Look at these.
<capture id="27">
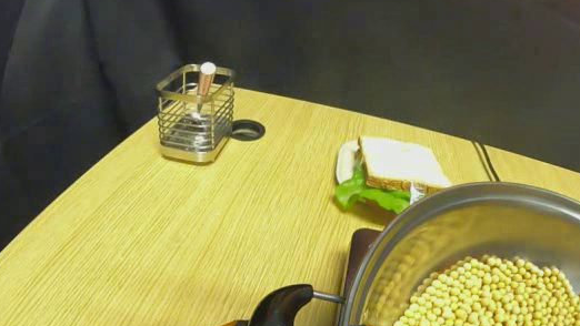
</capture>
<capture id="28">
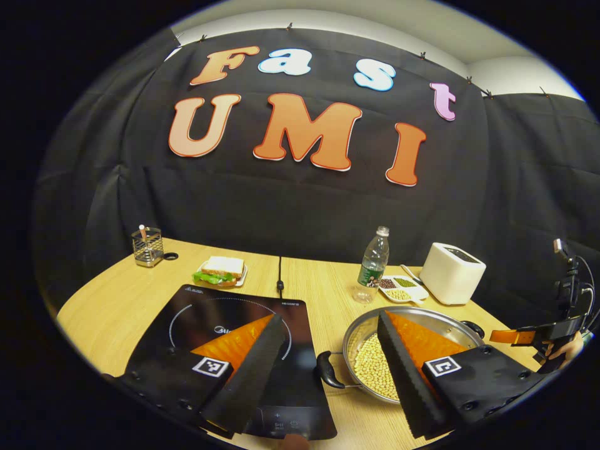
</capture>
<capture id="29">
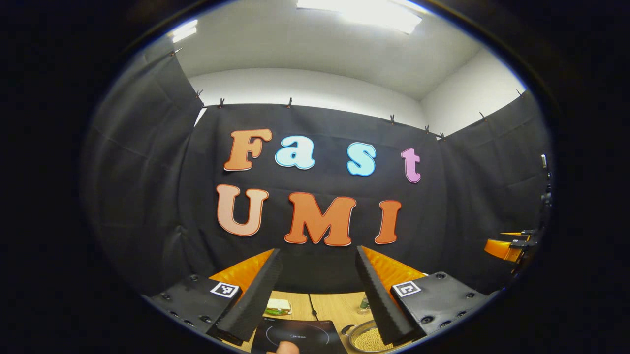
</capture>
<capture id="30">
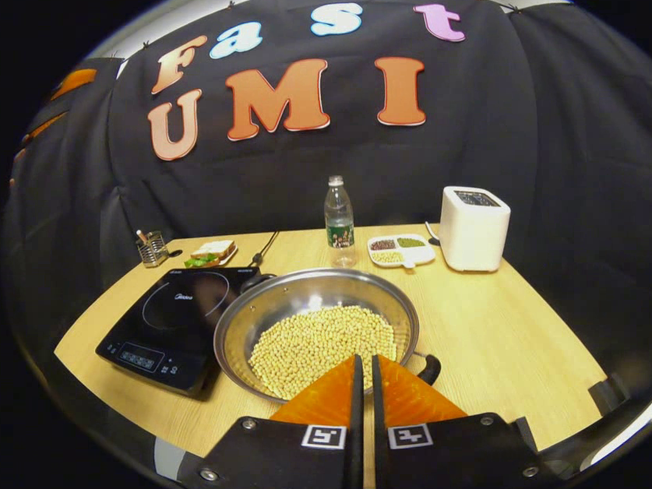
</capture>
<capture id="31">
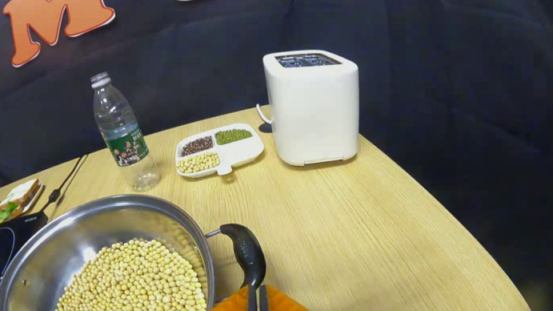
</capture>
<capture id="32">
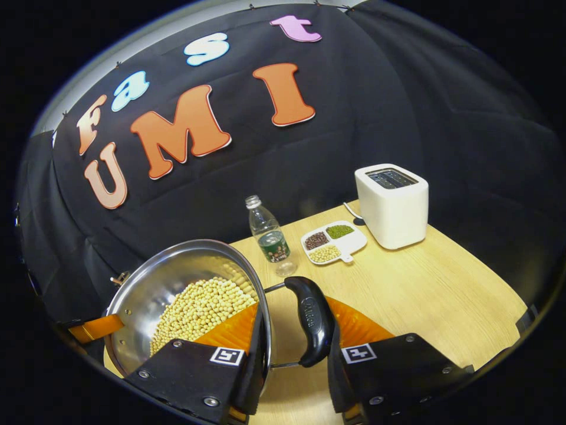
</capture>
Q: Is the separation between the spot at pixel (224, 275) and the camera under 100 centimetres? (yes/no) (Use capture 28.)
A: yes
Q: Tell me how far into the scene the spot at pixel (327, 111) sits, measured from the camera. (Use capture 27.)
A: 58.5 centimetres or so.
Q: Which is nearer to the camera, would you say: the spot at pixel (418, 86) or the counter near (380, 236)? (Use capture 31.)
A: The counter near (380, 236), it seems.
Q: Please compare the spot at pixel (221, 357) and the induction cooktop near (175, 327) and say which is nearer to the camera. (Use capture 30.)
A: The spot at pixel (221, 357) is closer.
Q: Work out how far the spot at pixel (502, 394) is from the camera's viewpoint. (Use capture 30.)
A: I'd say 18.3 centimetres.
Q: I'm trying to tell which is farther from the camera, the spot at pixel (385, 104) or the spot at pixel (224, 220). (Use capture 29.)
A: Farther: the spot at pixel (385, 104)
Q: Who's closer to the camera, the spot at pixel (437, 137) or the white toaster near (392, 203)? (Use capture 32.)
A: Looks like the white toaster near (392, 203).
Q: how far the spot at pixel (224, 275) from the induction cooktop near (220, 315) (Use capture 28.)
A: Estimated: 17.2 centimetres.
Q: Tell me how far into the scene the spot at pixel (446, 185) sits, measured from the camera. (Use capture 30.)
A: It's 73.9 centimetres away.
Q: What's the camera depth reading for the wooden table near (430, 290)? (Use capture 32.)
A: It's about 23.6 centimetres away.
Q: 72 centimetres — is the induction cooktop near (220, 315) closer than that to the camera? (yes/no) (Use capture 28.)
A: yes
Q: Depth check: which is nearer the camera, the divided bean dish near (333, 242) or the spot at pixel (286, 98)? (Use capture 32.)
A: The nearer one is the divided bean dish near (333, 242).
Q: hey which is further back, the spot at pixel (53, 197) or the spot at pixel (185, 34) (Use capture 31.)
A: Farther: the spot at pixel (185, 34)
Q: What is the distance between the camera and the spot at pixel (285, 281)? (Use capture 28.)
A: It's 53.7 centimetres away.
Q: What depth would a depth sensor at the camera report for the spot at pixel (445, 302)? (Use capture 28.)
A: It's about 41.6 centimetres away.
